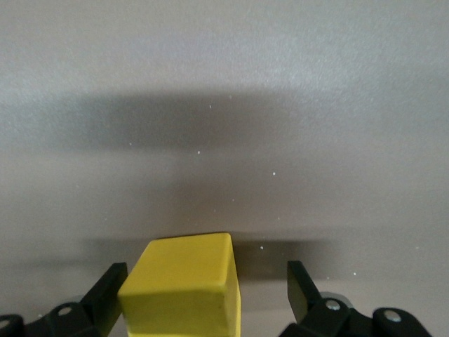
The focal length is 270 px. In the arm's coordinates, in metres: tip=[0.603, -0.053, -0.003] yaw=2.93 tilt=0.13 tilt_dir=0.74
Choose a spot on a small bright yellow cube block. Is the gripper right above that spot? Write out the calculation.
Small bright yellow cube block: at (179, 291)
Going straight down, the gripper lands at: (208, 268)
Offset right in the picture: about -0.007 m
Offset up in the picture: about 0.015 m (as if seen from straight overhead; perspective puts the point's pixel below the landing spot)
Picture right, in the arm's axes = (cos(yaw), sin(yaw)) = (cos(2.93), sin(2.93)) = (-0.978, 0.210)
Picture up, in the arm's axes = (-sin(yaw), cos(yaw)) = (-0.210, -0.978)
Move = offset right * picture right + offset up * picture up = -0.007 * (-0.978, 0.210) + 0.015 * (-0.210, -0.978) = (0.004, -0.016) m
New position = tip + move = (0.603, -0.053) + (0.004, -0.016) = (0.607, -0.069) m
Length of the move = sqrt(0.004^2 + (-0.016)^2) = 0.016 m
Lined up (within 0.02 m)? 0.016 < 0.02, so yes
